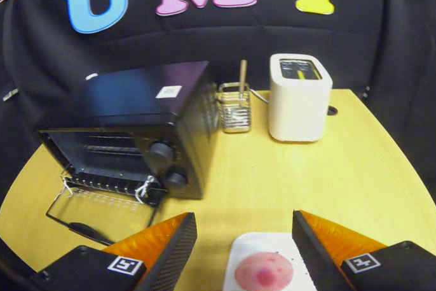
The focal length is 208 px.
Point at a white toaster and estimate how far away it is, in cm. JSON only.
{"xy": [299, 97], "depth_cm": 39.5}
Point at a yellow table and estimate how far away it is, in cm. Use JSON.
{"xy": [279, 179], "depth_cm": 39.1}
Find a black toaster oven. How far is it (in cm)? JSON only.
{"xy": [133, 128], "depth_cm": 24.1}
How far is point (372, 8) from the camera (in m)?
0.630
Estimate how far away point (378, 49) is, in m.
0.757
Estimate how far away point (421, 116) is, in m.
0.640
